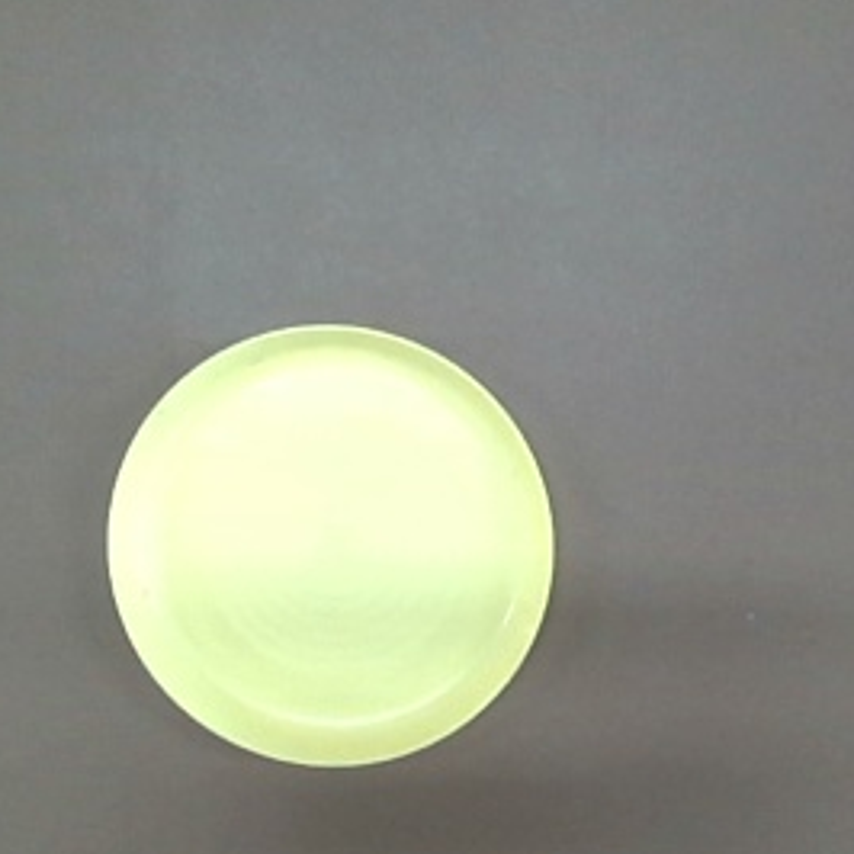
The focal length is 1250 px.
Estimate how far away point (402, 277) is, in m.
0.52
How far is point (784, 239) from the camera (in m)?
0.51
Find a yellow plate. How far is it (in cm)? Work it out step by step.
Pixel: (329, 547)
Edges: (173, 388), (486, 701)
Size in the image = √((486 - 173)² + (701 - 388)²) = 443 px
Real size ≈ 18.6 cm
Depth = focal length × real size / size in the image = 1250 × 18.6 / 443 = 52.5 cm
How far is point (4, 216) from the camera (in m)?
0.51
